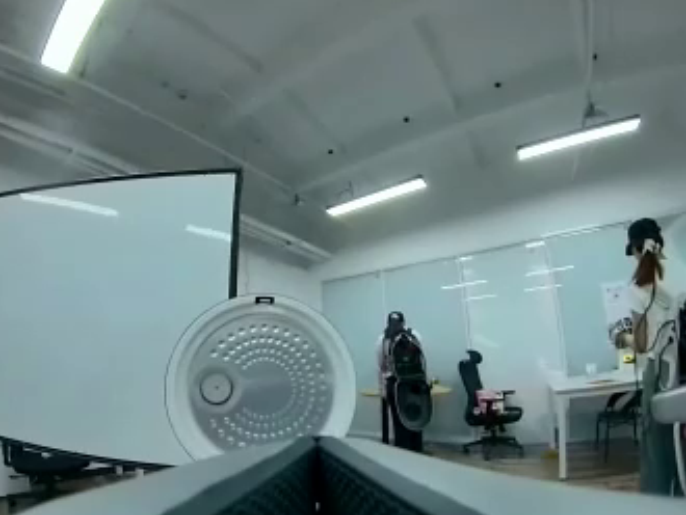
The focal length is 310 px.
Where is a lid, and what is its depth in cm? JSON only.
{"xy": [260, 385], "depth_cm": 42.5}
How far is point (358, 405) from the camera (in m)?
4.161
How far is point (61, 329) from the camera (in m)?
0.797
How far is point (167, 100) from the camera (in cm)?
289.0
